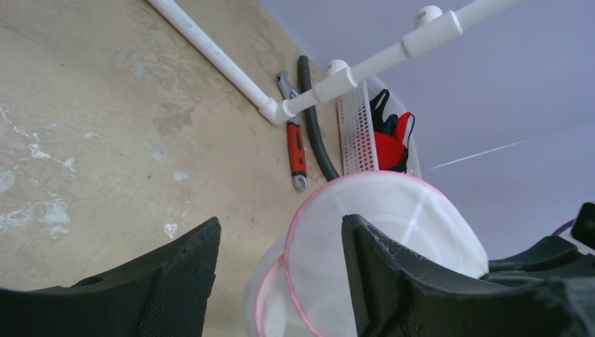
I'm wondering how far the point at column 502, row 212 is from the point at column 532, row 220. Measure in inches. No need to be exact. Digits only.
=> 3
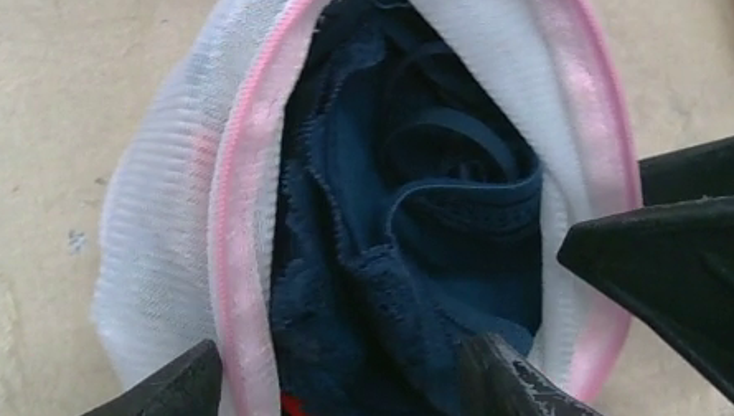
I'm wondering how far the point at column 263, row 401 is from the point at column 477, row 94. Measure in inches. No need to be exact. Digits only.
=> 4
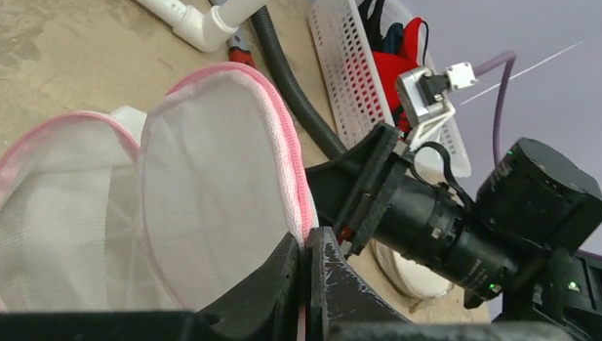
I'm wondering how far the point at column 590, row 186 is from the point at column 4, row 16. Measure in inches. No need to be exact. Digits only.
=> 17
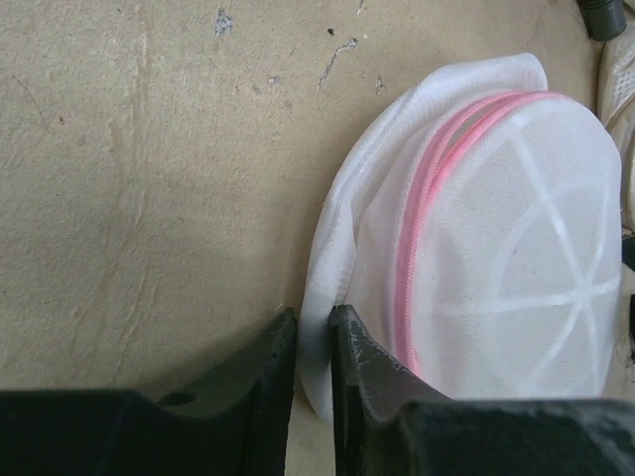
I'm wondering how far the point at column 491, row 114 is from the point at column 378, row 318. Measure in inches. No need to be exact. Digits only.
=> 3
